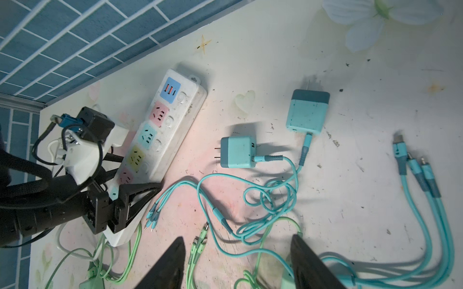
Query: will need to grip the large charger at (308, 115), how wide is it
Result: Around 4.1 cm, I'd say.
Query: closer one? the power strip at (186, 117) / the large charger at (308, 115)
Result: The large charger, I think.
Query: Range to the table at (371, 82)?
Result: Approximately 19.2 cm.
